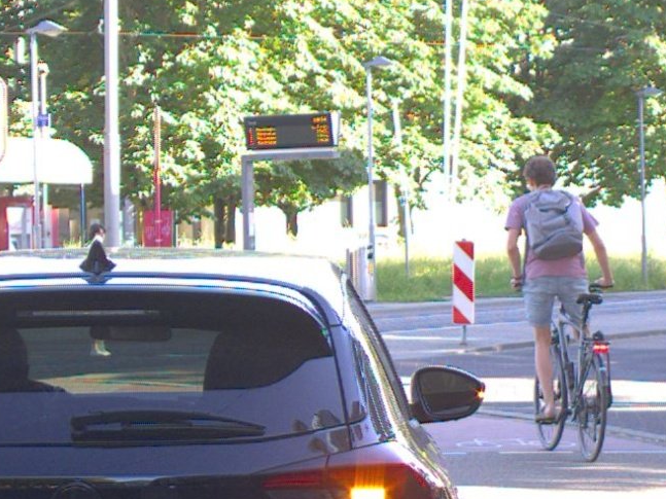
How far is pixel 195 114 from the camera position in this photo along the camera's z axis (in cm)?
6539

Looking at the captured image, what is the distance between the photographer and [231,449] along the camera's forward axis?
7343mm

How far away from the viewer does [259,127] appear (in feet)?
242

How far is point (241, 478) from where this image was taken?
7224mm

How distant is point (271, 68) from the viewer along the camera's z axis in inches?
2886

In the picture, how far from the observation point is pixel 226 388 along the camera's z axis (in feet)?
25.0

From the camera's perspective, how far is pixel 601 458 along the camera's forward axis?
22.7 m

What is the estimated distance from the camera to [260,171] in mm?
73173

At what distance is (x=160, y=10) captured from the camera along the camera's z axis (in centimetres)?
7305

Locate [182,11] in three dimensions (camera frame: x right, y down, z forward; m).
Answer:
(-3.13, -4.92, 73.40)
